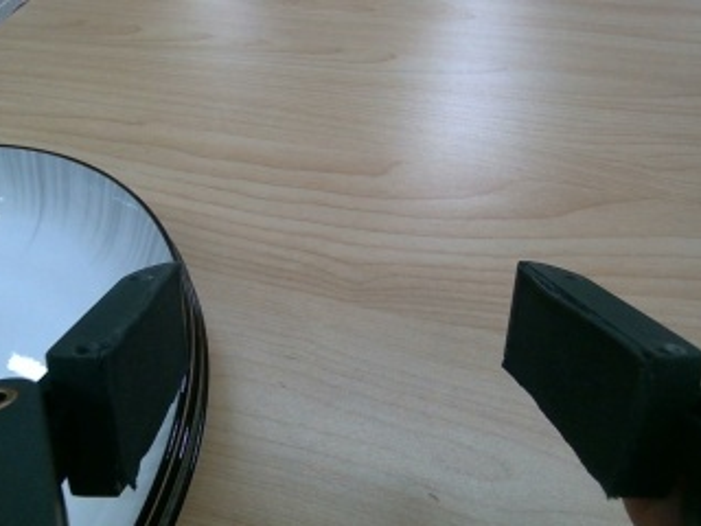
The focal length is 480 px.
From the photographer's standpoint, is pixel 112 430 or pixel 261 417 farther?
pixel 261 417

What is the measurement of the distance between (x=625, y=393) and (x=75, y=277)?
155 millimetres

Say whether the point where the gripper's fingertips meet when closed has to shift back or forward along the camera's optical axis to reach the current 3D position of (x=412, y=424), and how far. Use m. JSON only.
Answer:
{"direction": "forward", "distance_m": 0.042}

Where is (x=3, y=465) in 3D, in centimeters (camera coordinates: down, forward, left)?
(2.2, 4.8, 3.8)

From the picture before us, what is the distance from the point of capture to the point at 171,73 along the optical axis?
10.60 inches

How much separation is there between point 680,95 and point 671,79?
15mm

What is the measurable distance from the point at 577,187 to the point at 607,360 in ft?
0.569

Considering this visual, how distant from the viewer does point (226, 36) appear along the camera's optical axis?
0.298 m

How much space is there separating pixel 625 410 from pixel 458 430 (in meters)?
0.090

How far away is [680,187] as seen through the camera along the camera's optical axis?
230 mm

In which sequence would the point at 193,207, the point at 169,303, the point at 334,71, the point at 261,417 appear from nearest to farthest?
1. the point at 169,303
2. the point at 261,417
3. the point at 193,207
4. the point at 334,71

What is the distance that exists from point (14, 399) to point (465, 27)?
329 mm

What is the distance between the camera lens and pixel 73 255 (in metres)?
0.153

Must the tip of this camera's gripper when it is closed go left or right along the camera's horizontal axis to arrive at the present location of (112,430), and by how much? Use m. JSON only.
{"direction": "left", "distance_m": 0.032}

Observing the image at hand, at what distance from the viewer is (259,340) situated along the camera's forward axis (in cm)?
16.9

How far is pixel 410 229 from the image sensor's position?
206 millimetres

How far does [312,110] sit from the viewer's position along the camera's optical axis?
0.831 ft

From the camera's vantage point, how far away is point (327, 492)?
5.53 inches

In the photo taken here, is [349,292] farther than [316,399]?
Yes

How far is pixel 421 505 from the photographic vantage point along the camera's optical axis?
0.461ft

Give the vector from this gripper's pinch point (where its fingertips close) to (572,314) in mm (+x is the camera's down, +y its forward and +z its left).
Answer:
(2, -32, -37)

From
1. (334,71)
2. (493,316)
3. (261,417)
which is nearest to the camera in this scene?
(261,417)

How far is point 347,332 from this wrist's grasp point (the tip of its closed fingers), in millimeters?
64

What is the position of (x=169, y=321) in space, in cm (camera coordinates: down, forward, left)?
(1.1, 8.4, 3.3)

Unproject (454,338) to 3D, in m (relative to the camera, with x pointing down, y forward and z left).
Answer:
(0.027, 0.175, -0.037)

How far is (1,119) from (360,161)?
0.193 m

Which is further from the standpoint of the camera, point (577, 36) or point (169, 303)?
point (577, 36)
